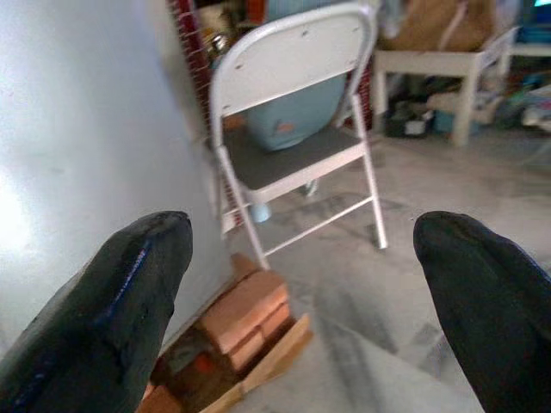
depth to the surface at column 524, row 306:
6 centimeters
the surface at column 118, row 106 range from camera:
52 centimeters
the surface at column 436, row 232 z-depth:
9 centimeters
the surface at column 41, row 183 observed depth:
47 centimeters
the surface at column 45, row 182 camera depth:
47 centimeters
